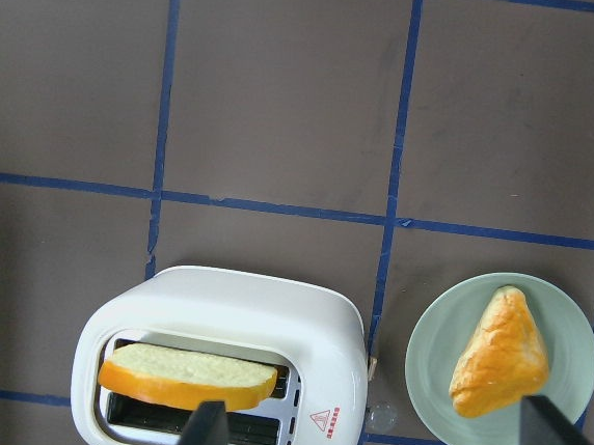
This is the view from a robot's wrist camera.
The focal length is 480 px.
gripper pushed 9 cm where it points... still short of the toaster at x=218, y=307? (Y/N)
Y
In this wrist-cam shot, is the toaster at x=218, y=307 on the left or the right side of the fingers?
left
